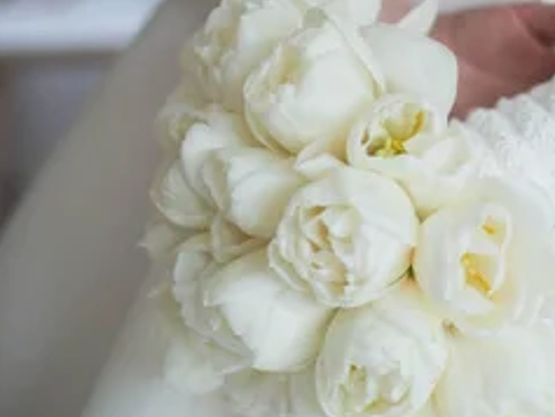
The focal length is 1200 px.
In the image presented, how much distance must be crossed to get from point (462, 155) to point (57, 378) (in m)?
0.35

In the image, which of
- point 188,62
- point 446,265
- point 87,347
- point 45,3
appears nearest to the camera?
point 446,265

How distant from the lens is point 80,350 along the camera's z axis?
2.48ft

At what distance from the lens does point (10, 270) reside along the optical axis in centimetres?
79

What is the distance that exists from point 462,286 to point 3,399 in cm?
37

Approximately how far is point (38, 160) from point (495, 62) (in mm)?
3075

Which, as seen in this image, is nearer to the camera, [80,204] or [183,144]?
[183,144]

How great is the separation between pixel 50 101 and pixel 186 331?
312cm

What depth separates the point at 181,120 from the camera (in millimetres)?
578

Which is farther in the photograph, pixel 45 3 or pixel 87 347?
pixel 45 3

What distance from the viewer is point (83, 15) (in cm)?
284

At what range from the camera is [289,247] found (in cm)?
50

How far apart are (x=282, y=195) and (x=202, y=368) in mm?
100

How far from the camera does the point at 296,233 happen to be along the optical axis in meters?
0.50

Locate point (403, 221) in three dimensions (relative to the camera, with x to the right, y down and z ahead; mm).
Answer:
(52, 5, 495)

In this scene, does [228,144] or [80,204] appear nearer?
[228,144]

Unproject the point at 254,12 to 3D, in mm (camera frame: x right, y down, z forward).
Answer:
(-10, -88, 541)

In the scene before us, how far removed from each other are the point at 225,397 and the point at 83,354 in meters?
0.17

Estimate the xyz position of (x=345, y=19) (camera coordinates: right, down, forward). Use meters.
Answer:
(0.03, -0.08, 0.53)

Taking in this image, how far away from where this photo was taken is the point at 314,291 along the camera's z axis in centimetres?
50

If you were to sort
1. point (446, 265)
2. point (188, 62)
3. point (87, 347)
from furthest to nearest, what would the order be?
point (87, 347)
point (188, 62)
point (446, 265)

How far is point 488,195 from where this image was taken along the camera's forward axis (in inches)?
19.8

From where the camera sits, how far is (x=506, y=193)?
0.50 meters
